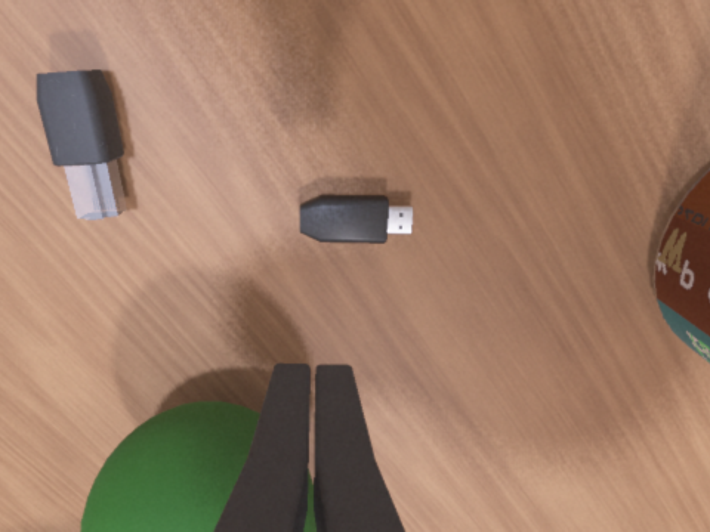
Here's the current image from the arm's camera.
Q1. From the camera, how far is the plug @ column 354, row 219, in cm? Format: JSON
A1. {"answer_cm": 13.7}

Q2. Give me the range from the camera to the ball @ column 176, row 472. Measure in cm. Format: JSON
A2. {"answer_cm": 11.9}

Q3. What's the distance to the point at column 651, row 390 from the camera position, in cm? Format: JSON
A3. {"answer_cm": 17.1}

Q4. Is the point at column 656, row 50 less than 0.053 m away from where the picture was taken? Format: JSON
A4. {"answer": false}

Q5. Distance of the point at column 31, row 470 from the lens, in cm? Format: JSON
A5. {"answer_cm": 17.7}

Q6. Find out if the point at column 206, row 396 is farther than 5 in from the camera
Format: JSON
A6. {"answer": true}

